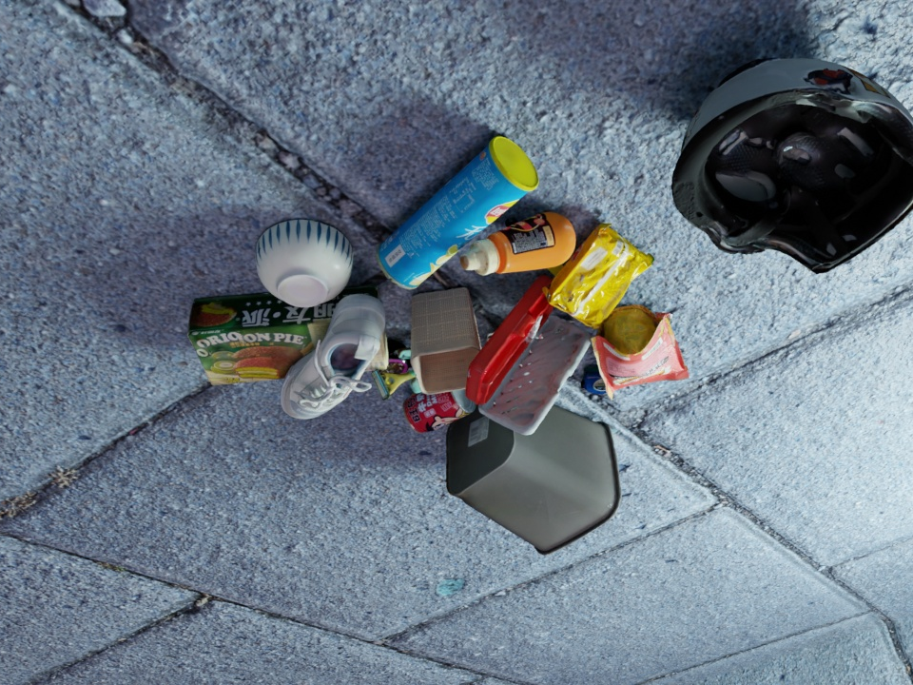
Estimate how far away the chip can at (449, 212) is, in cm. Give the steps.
Edges: (389, 279), (524, 152)
Physical span across the view: about 21.4 cm
Span in pixels = sqrt((524 - 389)^2 + (279 - 152)^2) = 185 px
Focal length: about 870 px
Depth = focal length * physical span / span in pixels = 870 * 21.4 / 185 = 100.6 cm
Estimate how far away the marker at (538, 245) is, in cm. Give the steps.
Edges: (504, 235), (570, 235)
Physical span across the view: about 8.4 cm
Span in pixels = 570 - 504 = 66 px
Depth = focal length * physical span / span in pixels = 870 * 8.4 / 66 = 110.7 cm
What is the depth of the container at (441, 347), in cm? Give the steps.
Edges: (445, 290), (445, 392)
Physical span across the view: about 13.5 cm
Span in pixels = 392 - 290 = 102 px
Depth = focal length * physical span / span in pixels = 870 * 13.5 / 102 = 115.1 cm
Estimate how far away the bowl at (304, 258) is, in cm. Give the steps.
Edges: (256, 263), (353, 263)
Physical span across the view: about 11.7 cm
Span in pixels = 353 - 256 = 97 px
Depth = focal length * physical span / span in pixels = 870 * 11.7 / 97 = 104.9 cm
